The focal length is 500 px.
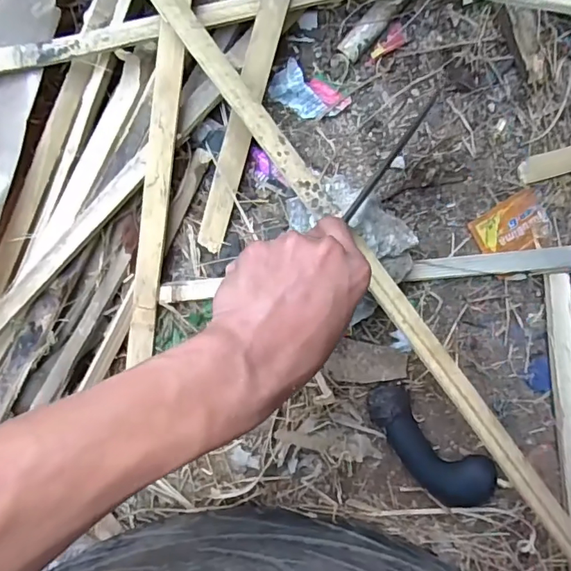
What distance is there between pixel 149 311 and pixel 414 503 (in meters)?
0.30

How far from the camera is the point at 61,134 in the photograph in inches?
17.62

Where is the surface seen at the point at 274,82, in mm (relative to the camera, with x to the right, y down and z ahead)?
(-10, -183, 451)

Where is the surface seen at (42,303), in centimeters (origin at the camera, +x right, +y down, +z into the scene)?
(-21.4, 1.6, 43.9)

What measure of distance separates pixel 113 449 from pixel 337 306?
0.13 metres

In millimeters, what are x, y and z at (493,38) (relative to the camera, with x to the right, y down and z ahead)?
(187, -222, 450)

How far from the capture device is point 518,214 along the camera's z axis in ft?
1.48

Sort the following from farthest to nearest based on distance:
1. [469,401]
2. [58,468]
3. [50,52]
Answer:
[50,52] > [469,401] > [58,468]

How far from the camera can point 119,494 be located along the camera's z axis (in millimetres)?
202

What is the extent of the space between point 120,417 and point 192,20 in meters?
0.31

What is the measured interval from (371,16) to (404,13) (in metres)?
0.03

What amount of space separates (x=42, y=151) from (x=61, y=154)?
0.050 ft

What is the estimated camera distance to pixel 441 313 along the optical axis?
0.45 metres

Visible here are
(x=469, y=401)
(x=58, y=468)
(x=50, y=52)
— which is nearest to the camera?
(x=58, y=468)

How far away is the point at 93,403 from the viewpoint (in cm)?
21.0

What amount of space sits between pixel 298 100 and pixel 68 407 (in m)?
0.34

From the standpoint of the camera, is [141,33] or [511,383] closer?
[141,33]

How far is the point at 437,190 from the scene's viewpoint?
0.45 meters

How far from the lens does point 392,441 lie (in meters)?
0.44

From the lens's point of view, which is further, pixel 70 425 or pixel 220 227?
pixel 220 227

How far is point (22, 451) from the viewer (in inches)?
7.35

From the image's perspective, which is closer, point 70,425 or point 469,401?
point 70,425

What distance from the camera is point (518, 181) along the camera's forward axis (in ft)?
1.49
